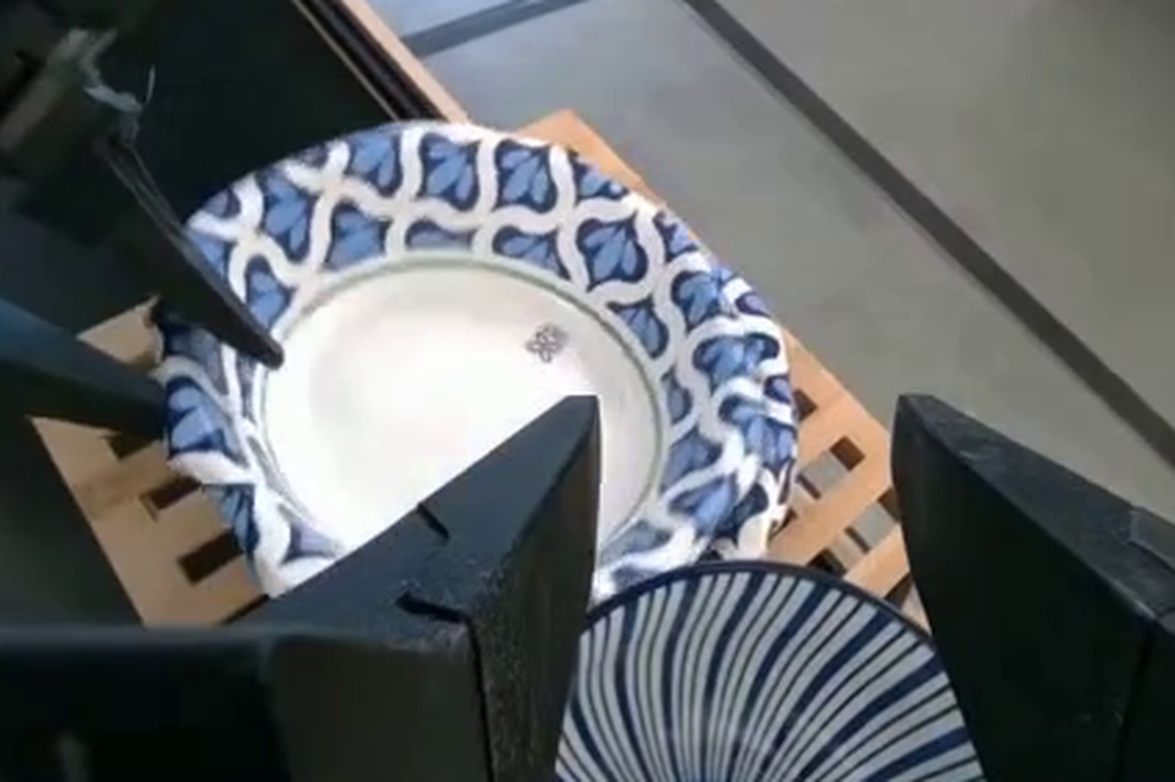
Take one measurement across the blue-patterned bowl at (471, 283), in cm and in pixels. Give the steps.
Actual size ~ 19.4 cm
Opposite edges: (161, 357), (786, 362)
Apparent size = sqrt((786 - 161)**2 + (362 - 357)**2) = 625 px
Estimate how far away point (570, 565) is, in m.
0.09
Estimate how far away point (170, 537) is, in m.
0.29
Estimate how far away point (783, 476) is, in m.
0.29
